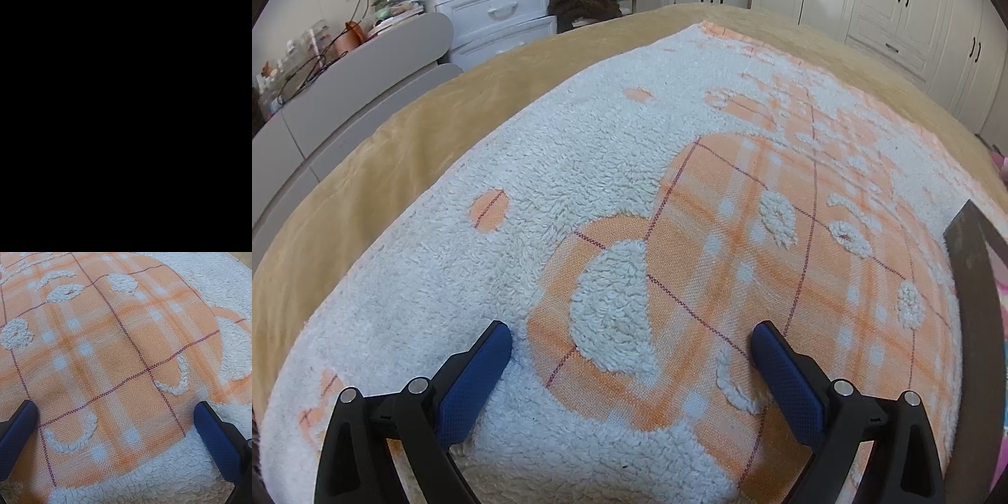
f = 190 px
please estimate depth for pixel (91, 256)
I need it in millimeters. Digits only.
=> 153
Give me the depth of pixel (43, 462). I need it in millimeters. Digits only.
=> 81
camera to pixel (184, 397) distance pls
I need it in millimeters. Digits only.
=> 101
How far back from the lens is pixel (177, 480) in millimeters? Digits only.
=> 81
